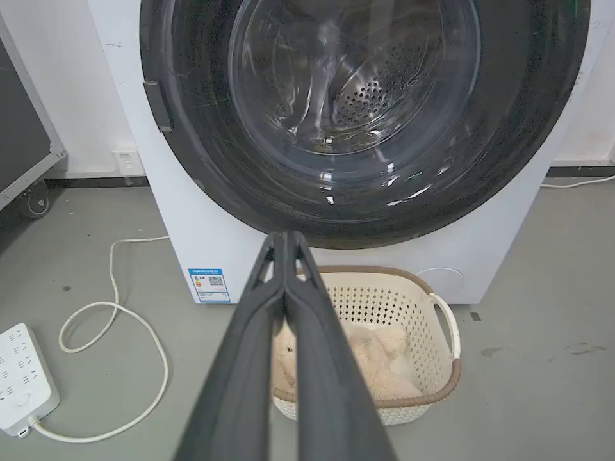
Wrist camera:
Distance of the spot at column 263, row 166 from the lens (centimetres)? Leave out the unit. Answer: 45.4
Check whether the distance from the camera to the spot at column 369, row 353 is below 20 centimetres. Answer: no
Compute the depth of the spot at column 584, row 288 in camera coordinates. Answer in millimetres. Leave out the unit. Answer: 729
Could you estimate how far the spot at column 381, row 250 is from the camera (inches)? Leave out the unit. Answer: 22.4
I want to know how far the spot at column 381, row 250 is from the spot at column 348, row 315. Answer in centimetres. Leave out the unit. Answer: 15.9
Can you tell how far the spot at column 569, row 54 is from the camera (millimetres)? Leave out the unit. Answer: 321
